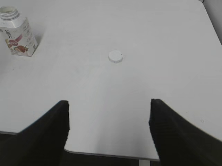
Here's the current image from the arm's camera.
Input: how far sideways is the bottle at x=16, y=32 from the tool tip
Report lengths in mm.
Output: left 211 mm
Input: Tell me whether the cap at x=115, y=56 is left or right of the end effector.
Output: right
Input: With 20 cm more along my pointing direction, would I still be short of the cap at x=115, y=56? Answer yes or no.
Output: yes
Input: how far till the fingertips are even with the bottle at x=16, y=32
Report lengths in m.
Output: 0.314 m
